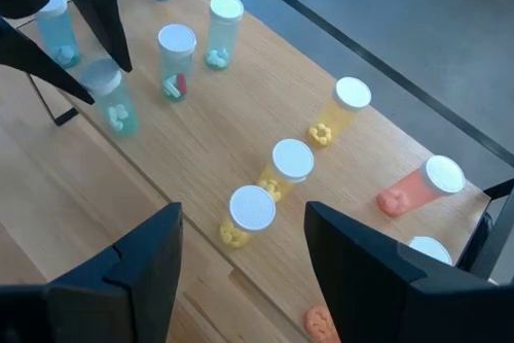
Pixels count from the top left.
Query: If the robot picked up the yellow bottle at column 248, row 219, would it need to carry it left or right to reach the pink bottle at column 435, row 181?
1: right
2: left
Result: 1: right
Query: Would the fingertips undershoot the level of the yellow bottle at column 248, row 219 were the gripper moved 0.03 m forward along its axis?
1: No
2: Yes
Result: 2: Yes
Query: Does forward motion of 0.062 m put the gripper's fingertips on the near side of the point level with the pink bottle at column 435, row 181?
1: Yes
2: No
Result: 1: Yes
